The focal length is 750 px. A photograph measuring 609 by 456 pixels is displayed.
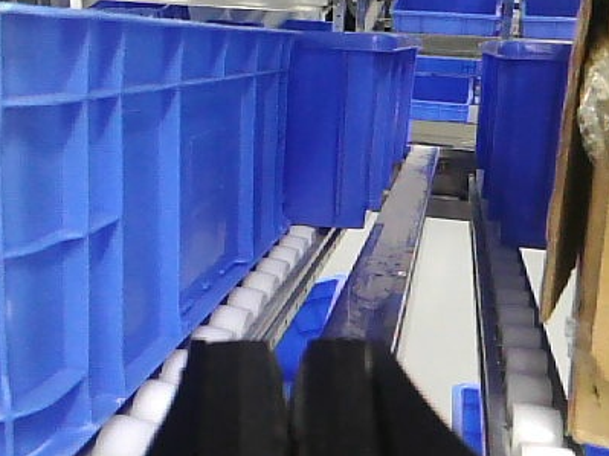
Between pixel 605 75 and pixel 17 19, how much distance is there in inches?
8.59

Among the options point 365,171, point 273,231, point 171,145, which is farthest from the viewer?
point 365,171

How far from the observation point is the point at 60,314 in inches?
11.21

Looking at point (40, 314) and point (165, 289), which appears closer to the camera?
point (40, 314)

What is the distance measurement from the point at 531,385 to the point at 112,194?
0.239m

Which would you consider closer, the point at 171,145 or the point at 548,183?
the point at 171,145

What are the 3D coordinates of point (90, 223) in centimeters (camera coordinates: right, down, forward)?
(-8.2, -0.2, 28.8)

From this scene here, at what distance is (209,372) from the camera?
0.102m

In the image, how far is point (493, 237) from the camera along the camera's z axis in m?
0.668

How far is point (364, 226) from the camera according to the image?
2.230 feet

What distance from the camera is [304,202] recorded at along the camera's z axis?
26.08 inches

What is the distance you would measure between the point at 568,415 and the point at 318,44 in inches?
14.80

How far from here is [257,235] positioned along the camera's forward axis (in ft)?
1.804

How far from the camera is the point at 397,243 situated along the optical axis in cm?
55.3

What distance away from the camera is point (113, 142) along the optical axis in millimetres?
296

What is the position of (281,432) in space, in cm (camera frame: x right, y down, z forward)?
(-0.3, 2.4, 9.0)

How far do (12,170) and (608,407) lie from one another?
10.19 inches

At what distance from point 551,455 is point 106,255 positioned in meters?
0.207

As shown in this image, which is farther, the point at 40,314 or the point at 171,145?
the point at 171,145

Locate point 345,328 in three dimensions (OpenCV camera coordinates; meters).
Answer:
(0.021, 0.052, 0.400)

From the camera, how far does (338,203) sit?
0.665 metres

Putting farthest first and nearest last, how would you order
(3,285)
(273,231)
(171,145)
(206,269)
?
(273,231)
(206,269)
(171,145)
(3,285)
